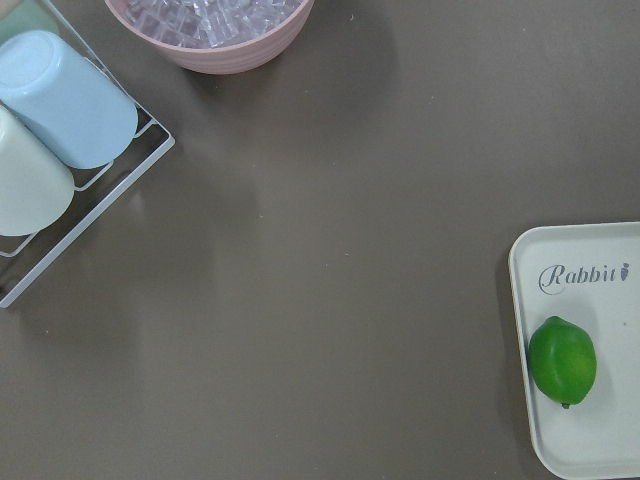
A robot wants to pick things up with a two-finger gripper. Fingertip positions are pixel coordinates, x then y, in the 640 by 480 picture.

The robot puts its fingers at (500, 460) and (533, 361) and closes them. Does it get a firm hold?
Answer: No

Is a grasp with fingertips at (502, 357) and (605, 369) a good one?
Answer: Yes

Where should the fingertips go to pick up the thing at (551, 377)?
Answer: [[555, 412], [559, 310]]

